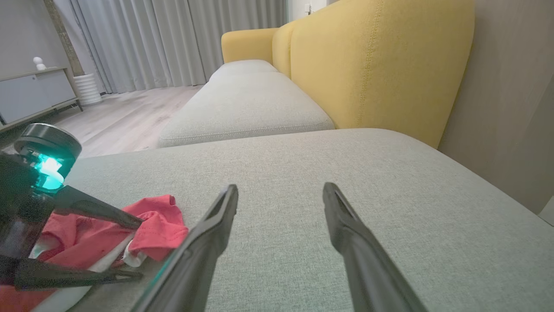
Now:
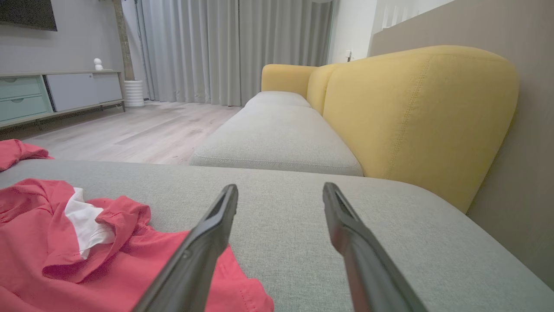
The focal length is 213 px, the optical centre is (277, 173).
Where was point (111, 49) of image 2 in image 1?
[50, 44]
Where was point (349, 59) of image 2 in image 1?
[309, 13]
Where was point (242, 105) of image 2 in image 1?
[206, 81]
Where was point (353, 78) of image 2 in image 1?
[314, 31]
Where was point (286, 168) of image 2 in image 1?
[257, 135]
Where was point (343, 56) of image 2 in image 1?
[302, 12]
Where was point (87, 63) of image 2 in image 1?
[26, 64]
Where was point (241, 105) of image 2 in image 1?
[206, 81]
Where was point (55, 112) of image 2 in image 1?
[5, 124]
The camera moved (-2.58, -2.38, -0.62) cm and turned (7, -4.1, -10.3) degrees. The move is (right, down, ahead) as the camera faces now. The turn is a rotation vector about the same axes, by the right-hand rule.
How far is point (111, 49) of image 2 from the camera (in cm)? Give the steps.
Match in image 1: (50, 44)
Lens distortion: too large to triangulate
Depth by eye ≈ 274.7 cm
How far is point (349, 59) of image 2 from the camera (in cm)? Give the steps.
Match in image 1: (309, 13)
Lens distortion: small
Corrected for the turn = (309, 13) rotated by (-7, 4.1, 10.3) degrees = (346, 57)
Disparity in x = 346 - 349 = -3 px, too small to triangulate
Depth by eye ≈ 215.3 cm
